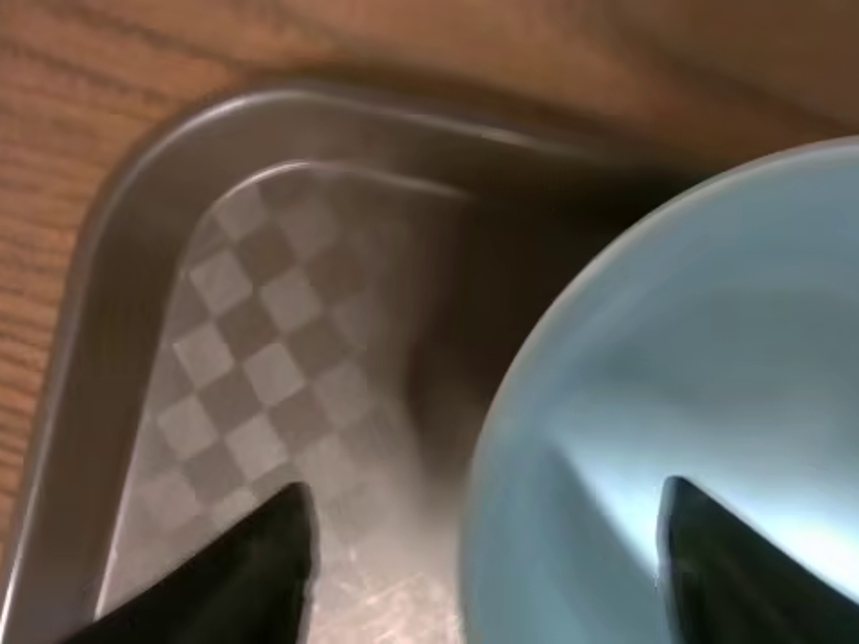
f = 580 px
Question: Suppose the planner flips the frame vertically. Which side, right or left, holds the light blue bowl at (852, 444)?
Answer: Right

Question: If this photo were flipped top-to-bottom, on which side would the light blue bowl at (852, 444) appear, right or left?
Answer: Right

